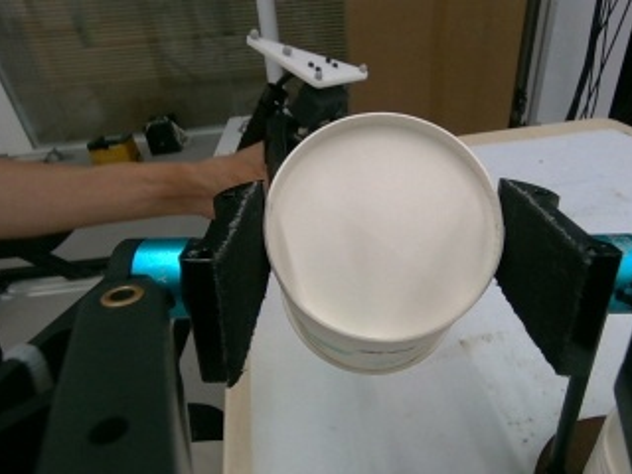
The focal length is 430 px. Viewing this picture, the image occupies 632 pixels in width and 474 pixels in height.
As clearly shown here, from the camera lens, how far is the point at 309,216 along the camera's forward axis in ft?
0.347

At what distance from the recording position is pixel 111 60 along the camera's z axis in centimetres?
258.1

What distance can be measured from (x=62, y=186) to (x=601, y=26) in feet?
4.322

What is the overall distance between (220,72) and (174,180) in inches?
102.75

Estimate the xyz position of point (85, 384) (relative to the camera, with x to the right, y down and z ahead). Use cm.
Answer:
(-2.9, 1.8, 5.5)

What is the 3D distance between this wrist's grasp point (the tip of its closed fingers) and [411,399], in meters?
0.168

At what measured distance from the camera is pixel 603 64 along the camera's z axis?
110.8cm

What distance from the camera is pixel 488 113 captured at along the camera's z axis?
1925 millimetres

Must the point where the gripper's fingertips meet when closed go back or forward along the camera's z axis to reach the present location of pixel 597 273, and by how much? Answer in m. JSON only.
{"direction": "back", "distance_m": 0.041}

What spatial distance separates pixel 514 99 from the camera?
1.949 meters

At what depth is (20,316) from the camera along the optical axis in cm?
148.4

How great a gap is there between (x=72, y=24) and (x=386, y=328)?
296.7cm

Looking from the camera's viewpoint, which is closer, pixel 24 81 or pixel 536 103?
pixel 536 103

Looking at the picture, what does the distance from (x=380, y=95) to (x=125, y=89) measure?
1701mm

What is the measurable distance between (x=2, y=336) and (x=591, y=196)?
1640 mm

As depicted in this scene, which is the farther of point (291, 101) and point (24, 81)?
point (24, 81)

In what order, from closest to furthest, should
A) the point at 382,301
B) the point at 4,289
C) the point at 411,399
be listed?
the point at 382,301, the point at 411,399, the point at 4,289

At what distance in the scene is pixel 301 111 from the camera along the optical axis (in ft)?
1.087

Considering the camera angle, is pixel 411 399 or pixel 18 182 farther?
pixel 18 182

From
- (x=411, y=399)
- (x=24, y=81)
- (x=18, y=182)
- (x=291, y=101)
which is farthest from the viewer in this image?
(x=24, y=81)

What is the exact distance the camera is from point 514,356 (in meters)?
0.264

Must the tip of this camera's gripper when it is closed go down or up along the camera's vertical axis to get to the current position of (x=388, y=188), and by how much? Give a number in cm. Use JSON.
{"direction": "up", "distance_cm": 1.9}

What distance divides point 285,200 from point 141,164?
1.069ft

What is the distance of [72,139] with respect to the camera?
2.755 metres

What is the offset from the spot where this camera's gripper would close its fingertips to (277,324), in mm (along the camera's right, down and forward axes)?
(-45, 58, 205)

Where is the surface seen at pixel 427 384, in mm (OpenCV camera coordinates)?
(68, 89, 256)

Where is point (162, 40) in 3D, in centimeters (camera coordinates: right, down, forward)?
(-89.7, -115.8, 258.6)
